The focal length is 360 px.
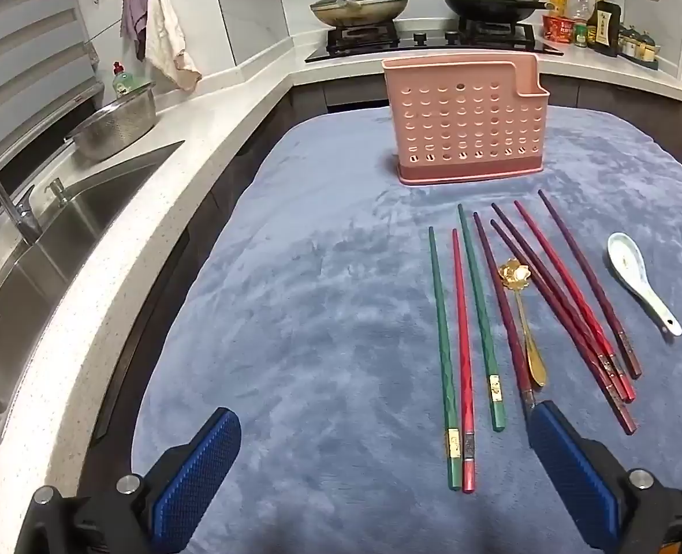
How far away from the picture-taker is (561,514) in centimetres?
14.4

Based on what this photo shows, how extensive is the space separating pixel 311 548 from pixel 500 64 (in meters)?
0.439

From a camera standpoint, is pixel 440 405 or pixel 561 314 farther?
pixel 561 314

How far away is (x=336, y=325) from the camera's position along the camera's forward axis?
28.0 cm

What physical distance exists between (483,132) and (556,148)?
0.160 m

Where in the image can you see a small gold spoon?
[536,369]

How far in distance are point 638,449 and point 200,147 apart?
663 millimetres

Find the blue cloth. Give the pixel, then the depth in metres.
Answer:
(296,303), 0.303 metres

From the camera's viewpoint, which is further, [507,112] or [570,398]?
[507,112]

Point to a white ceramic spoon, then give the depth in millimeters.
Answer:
(643, 280), 230 millimeters

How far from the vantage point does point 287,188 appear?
46.9cm

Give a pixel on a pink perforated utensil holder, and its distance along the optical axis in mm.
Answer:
(466, 122), 342 mm

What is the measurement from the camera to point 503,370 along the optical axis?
22.4cm

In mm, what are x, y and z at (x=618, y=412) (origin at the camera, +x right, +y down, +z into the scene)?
(185, 89, 171)

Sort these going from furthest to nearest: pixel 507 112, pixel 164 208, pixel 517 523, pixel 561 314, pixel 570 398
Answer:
pixel 164 208 → pixel 507 112 → pixel 561 314 → pixel 570 398 → pixel 517 523

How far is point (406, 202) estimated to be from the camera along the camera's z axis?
1.244 ft

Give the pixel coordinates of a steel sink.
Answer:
(36,286)

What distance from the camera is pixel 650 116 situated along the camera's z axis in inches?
27.40

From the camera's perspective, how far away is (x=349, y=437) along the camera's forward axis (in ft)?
0.707

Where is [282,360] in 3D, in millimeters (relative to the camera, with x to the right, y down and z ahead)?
(-46, 64, 268)

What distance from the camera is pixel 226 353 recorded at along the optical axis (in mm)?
282

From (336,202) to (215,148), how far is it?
0.247 meters
